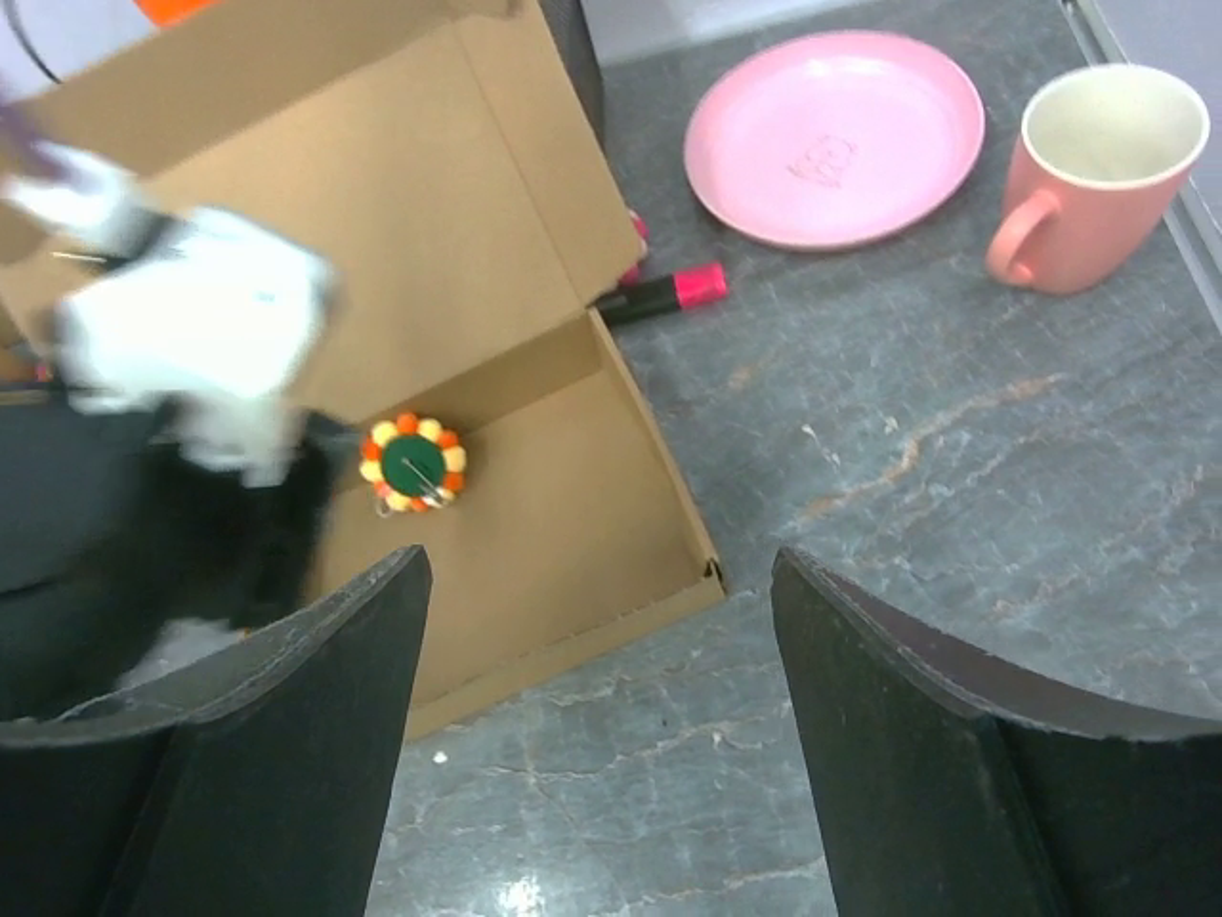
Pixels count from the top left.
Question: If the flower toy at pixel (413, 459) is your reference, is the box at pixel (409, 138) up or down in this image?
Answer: Up.

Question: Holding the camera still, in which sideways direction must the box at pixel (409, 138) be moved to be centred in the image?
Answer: Right.

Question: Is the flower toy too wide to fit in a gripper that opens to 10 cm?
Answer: No.

